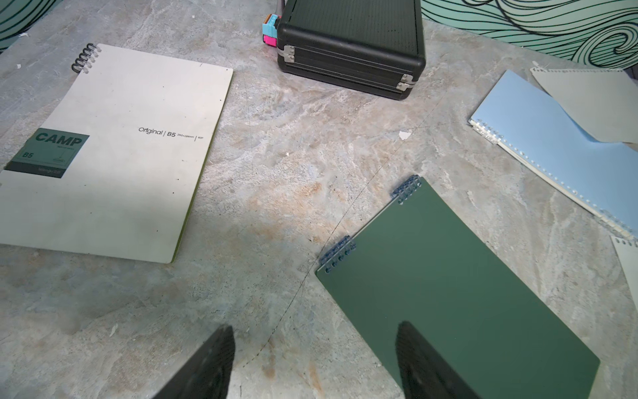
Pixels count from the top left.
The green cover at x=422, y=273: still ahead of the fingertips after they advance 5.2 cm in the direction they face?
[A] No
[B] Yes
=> B
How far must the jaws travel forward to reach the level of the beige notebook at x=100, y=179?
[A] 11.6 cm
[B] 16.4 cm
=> B
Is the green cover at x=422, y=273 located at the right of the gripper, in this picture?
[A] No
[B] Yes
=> B
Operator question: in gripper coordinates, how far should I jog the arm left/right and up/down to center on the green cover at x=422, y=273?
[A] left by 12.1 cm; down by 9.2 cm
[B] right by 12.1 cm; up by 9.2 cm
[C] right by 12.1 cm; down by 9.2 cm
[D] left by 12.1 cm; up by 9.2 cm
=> C
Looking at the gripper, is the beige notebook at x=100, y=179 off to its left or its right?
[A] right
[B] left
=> B
